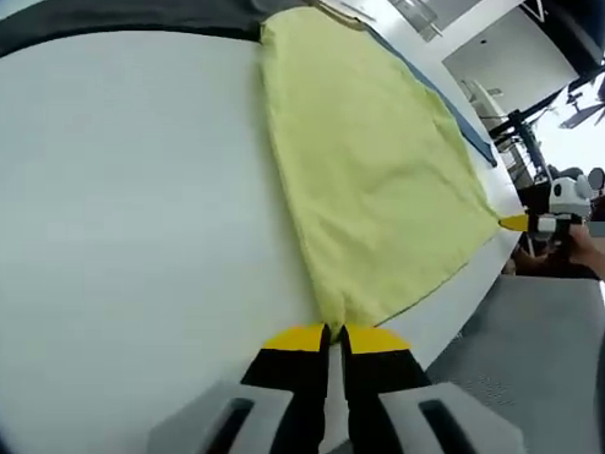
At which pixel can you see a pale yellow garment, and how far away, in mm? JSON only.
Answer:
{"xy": [356, 148], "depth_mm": 189}

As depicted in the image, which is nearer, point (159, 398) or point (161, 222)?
point (159, 398)

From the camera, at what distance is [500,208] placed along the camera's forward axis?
382 mm

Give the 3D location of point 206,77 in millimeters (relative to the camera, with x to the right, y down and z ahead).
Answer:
(-66, -95, 140)

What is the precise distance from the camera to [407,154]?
230 millimetres

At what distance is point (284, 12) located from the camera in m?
0.216

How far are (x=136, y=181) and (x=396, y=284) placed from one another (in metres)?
0.162

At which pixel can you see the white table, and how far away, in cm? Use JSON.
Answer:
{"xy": [112, 211], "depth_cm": 9.0}

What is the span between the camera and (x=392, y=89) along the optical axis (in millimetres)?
279

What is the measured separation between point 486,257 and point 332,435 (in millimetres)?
283

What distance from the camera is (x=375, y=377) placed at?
0.066m

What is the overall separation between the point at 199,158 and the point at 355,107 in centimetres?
15.3

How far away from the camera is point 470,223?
0.266 meters

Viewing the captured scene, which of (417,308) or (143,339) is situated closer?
(143,339)

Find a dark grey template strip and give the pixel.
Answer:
(112,11)

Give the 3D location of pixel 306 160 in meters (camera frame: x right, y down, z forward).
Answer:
(0.002, -0.041, 0.157)

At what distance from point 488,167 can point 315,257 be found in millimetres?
510

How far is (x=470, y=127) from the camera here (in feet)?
1.560

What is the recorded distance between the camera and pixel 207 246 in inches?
4.32

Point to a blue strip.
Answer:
(450, 105)
